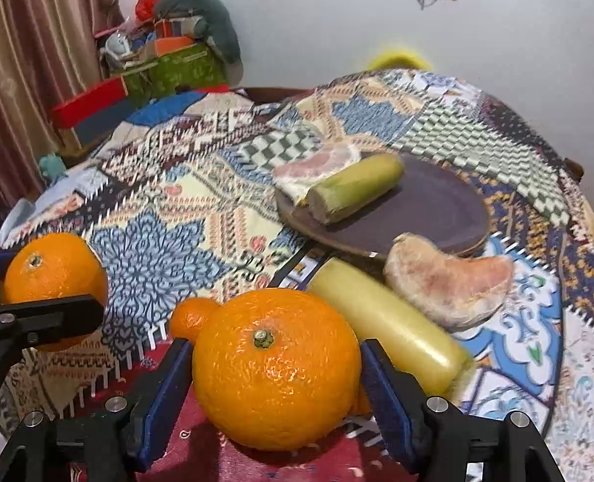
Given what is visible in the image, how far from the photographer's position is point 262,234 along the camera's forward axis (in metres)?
0.242

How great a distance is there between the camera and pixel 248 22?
129.9cm

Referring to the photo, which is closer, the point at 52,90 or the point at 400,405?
the point at 400,405

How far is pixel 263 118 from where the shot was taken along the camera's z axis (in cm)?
41.5

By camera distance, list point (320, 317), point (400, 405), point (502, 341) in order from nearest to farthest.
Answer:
1. point (400, 405)
2. point (320, 317)
3. point (502, 341)

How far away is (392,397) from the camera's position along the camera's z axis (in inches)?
2.96

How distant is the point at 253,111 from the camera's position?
412 mm

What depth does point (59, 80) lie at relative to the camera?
3.707ft

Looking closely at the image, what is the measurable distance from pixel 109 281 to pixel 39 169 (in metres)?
1.717

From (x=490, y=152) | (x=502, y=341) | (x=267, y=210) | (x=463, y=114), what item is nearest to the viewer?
(x=502, y=341)

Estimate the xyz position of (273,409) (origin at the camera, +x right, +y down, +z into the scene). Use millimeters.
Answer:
(-6, 51, 81)

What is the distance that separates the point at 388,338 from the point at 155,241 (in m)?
0.193

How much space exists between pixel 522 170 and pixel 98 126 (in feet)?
3.901

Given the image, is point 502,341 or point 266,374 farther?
point 502,341

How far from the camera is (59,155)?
2.887 feet

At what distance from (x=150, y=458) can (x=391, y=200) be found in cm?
25.5

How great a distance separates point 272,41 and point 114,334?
5.312 ft

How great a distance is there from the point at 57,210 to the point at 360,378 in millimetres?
423

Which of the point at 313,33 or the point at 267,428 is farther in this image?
the point at 313,33

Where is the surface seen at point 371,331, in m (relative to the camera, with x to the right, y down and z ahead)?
(0.039, 0.046, 0.149)

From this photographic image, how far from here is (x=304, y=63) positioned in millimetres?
1370

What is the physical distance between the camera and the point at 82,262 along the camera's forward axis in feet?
0.376

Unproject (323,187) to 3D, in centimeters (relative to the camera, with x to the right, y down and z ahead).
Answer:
(2.0, -4.0, 22.4)
